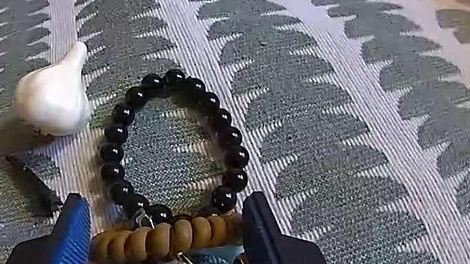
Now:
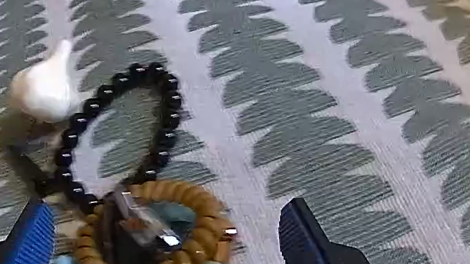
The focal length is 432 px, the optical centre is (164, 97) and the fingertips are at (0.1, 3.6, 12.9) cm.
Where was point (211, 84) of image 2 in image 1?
[233, 101]
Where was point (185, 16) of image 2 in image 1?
[204, 23]
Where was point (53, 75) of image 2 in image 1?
[63, 81]
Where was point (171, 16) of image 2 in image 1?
[189, 21]
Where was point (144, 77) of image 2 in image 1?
[160, 90]
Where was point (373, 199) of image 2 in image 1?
[406, 238]
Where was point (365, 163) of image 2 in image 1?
[398, 198]
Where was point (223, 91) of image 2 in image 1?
[247, 111]
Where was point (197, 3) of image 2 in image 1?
[217, 8]
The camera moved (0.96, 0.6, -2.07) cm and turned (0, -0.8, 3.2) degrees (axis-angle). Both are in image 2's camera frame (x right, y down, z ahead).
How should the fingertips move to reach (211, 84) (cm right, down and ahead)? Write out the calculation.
In image 1: (233, 101)
Lens distortion: small
Corrected for the turn = (233, 101) rotated by (0, 0.8, -3.2) degrees = (239, 97)
Parallax in x = 239 - 211 = 28 px
Pixels from centre = 239 - 164 = 75 px
Depth = (focal length * move right - pixels from centre * move ahead) / parallax = (432 * 0.96 - 75 * (-2.07)) / 28 = (414.72 - (-155.25)) / 28 = 569.97 / 28 = 20.4 cm
Right of the camera = (x - centre x) * depth / focal length = (211 - 164) * 20.4 / 432 = 2.2 cm
Down from the camera = (y - centre y) * depth / focal length = (84 - 97) * 20.4 / 432 = -0.6 cm
From the fingertips = (right, down, depth) - fingertips = (2.2, -0.6, 20.4) - (0.1, 3.6, 12.9) = (2.1, -4.2, 7.5) cm
Between the fingers? no
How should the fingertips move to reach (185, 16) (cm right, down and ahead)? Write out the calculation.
In image 1: (204, 23)
Lens distortion: small
Corrected for the turn = (204, 23) rotated by (0, 0.8, -3.2) degrees = (206, 21)
Parallax in x = 206 - 185 = 21 px
Pixels from centre = 206 - 164 = 42 px
Depth = (focal length * move right - pixels from centre * move ahead) / parallax = (432 * 0.96 - 42 * (-2.07)) / 21 = (414.72 - (-86.94)) / 21 = 501.66 / 21 = 23.9 cm
Right of the camera = (x - centre x) * depth / focal length = (185 - 164) * 23.9 / 432 = 1.2 cm
Down from the camera = (y - centre y) * depth / focal length = (16 - 97) * 23.9 / 432 = -4.5 cm
From the fingertips = (right, down, depth) - fingertips = (1.2, -4.5, 23.9) - (0.1, 3.6, 12.9) = (1.1, -8.1, 11.0) cm
Between the fingers? no
